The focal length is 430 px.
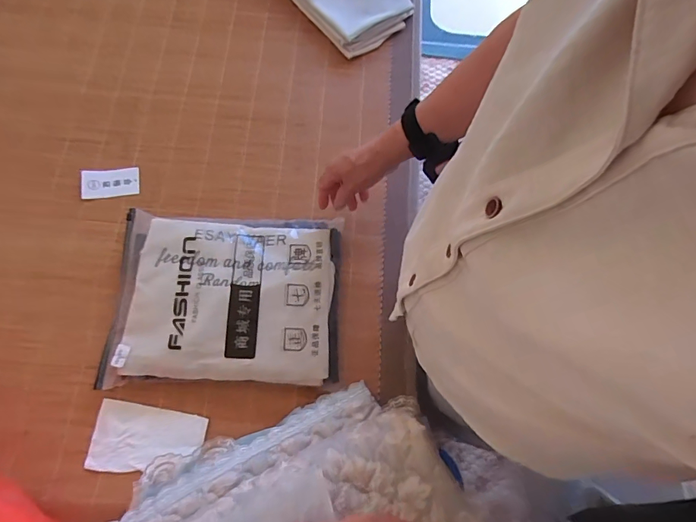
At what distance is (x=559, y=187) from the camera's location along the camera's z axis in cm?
21.0

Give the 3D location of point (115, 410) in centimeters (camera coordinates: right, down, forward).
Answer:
(-32.7, 21.1, 59.8)

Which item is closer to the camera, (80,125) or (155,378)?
(155,378)

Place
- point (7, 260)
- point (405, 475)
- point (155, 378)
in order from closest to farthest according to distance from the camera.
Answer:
point (405, 475) < point (155, 378) < point (7, 260)

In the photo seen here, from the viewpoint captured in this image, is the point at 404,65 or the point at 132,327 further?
the point at 404,65

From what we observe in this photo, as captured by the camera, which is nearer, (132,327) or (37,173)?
(132,327)

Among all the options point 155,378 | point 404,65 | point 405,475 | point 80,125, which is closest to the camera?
point 405,475

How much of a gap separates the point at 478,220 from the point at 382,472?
0.366 metres

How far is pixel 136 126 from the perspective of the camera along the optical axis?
768mm

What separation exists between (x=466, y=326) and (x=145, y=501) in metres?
0.477

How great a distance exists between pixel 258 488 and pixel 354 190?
15.36 inches

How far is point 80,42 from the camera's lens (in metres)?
0.843

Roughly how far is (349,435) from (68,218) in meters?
0.562

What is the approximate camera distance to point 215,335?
0.599m

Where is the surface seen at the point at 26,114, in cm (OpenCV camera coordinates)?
(-57.4, -26.2, 75.3)

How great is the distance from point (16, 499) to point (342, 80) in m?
0.809

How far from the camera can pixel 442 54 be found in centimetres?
179.6

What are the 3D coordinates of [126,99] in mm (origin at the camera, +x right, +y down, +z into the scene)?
(-413, -301, 791)

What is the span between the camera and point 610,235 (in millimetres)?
197

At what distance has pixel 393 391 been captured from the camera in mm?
631

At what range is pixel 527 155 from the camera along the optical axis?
0.230 m

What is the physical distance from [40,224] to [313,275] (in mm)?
454

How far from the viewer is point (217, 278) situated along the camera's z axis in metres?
0.625
